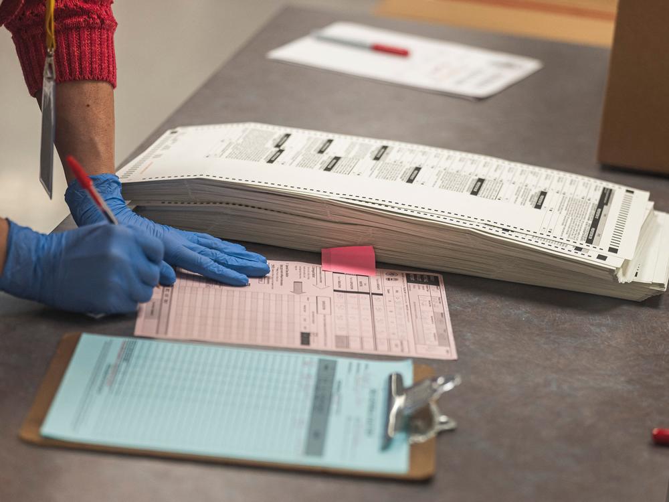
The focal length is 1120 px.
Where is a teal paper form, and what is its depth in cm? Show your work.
Position in the image: (227, 403)
Opposite edges: (59, 387), (407, 438)
Size in the image = √((407 - 59)² + (438 - 387)²) = 352 px
Real size ≈ 26.7 cm
Distance from the camera = focal length · real size / size in the image = 1120 · 26.7 / 352 = 85.0 cm
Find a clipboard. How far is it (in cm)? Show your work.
Position in the image: (62, 363)
Opposite edges: (32, 406), (433, 463)
Size in the image = √((433 - 32)² + (463 - 406)²) = 405 px
Real size ≈ 30.1 cm
Distance from the camera = focal length · real size / size in the image = 1120 · 30.1 / 405 = 83.2 cm
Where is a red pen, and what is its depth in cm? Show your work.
Position in the image: (362, 44)
Opposite edges: (312, 33), (408, 53)
Size in the image = √((408 - 312)² + (53 - 33)²) = 98 px
Real size ≈ 14.2 cm
Distance from the camera = focal length · real size / size in the image = 1120 · 14.2 / 98 = 162.3 cm
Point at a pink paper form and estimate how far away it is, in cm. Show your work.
Position in the image: (308, 311)
Opposite edges: (140, 308), (447, 314)
Size in the image = √((447 - 140)² + (314 - 308)²) = 307 px
Real size ≈ 26.7 cm
Distance from the camera = focal length · real size / size in the image = 1120 · 26.7 / 307 = 97.4 cm
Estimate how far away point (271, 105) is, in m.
1.39
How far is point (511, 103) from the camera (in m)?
1.46
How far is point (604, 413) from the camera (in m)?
0.89
